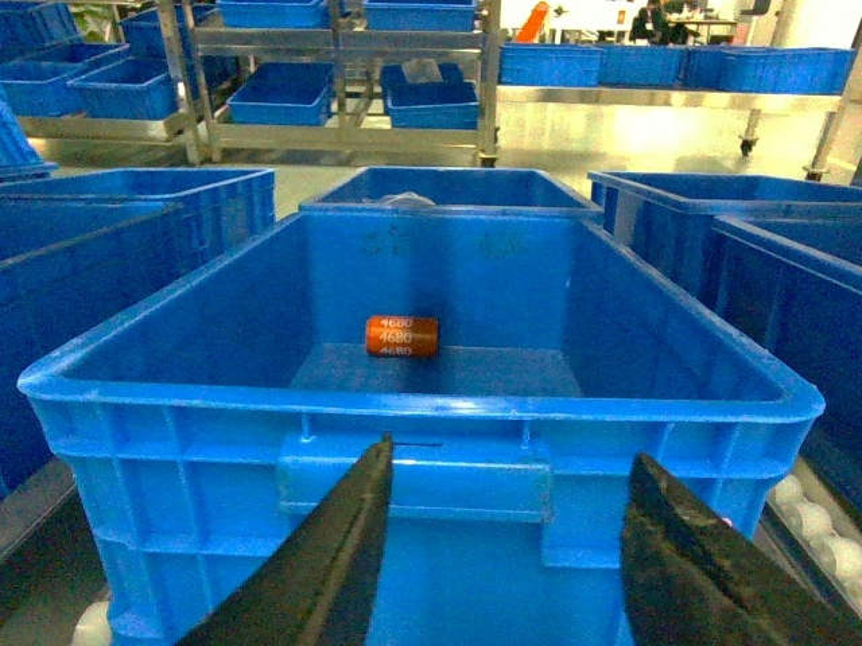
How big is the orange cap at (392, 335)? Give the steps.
Physical size ≈ 8.0 cm
Endpoints: (366, 335), (437, 337)
Size in the image = √((437 - 366)² + (337 - 335)²) = 71 px
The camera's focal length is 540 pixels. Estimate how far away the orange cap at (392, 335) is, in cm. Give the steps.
Distance = focal length × physical size / size in the image = 540 × 8.0 / 71 = 60.8 cm
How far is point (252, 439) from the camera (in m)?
0.215
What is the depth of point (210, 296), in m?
0.369
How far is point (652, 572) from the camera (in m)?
0.081
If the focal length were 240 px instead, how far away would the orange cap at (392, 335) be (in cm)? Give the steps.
Distance = focal length × physical size / size in the image = 240 × 8.0 / 71 = 27.0 cm
